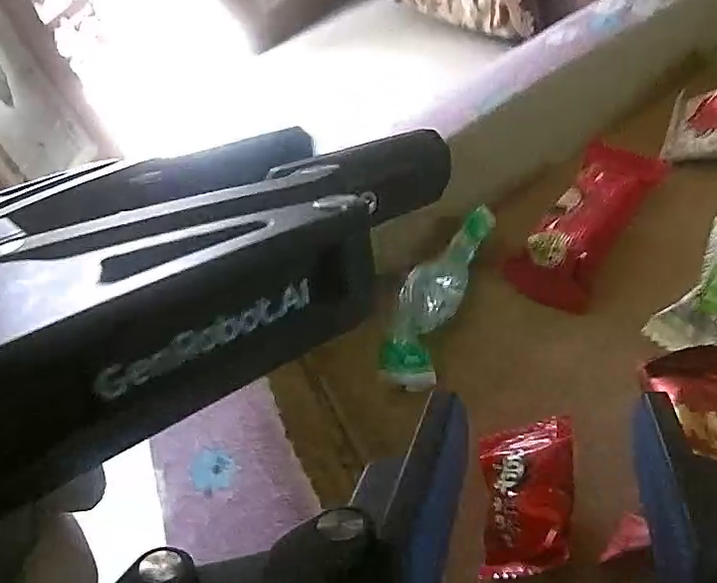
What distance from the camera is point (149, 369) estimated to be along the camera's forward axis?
0.07 m

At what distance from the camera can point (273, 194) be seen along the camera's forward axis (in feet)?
0.32

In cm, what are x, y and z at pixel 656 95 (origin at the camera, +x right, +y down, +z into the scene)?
(12.6, -8.6, 23.3)

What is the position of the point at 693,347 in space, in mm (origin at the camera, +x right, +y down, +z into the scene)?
(82, 15, 135)

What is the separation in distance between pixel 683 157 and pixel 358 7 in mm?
2750

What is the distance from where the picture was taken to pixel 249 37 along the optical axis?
9.440 ft

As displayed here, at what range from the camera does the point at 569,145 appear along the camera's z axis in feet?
0.78

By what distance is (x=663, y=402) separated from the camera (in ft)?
0.33

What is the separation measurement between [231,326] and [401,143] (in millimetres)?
70

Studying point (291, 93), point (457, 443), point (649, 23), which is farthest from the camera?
point (291, 93)

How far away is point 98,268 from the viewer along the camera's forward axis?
0.08 metres

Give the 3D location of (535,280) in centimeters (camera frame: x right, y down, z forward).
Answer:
(5.9, -0.3, 19.9)

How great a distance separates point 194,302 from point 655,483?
7.6cm

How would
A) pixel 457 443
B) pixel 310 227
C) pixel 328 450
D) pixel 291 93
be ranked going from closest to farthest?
pixel 310 227, pixel 457 443, pixel 328 450, pixel 291 93

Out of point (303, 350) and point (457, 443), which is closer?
point (303, 350)

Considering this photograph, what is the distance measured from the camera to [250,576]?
8.1 centimetres

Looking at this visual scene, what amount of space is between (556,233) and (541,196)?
1.69 inches

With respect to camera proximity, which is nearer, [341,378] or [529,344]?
[529,344]

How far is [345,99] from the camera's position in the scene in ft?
6.77

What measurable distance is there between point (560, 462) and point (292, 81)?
2456 millimetres

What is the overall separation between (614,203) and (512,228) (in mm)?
45

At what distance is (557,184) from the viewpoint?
0.23m

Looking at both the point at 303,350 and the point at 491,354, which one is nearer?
the point at 303,350
